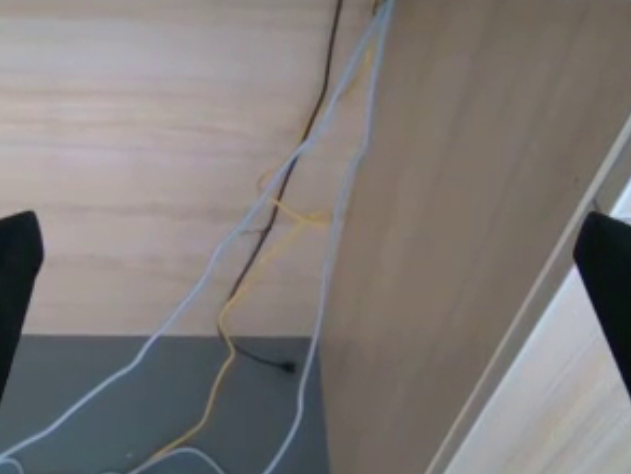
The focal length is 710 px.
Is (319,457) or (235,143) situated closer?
(235,143)

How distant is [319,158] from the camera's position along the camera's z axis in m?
1.01

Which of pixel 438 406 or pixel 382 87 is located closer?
pixel 438 406

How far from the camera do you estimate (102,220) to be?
1079 mm

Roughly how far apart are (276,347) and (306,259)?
21.7cm

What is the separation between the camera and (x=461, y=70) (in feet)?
2.15

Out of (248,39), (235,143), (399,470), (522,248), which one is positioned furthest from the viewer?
(235,143)

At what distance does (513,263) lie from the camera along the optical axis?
20.92 inches

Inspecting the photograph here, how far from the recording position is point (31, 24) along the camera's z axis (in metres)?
0.85

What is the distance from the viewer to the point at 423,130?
2.465ft

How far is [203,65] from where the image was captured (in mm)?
903

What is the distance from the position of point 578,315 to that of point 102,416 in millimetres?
922

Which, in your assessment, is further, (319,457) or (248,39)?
(319,457)

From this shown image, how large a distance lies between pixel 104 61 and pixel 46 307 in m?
0.52

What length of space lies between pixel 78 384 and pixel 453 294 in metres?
0.81

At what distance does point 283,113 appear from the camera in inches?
37.76

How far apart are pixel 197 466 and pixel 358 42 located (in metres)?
0.70

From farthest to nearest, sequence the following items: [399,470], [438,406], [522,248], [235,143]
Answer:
[235,143] → [399,470] → [438,406] → [522,248]

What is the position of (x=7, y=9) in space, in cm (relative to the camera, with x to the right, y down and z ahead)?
(-36.0, -26.5, 83.1)

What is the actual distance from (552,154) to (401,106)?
13.81 inches

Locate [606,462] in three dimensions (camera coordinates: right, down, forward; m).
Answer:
(0.233, 0.182, 0.594)

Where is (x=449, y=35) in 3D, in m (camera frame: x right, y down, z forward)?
(0.123, -0.186, 0.688)

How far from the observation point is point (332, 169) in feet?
3.37
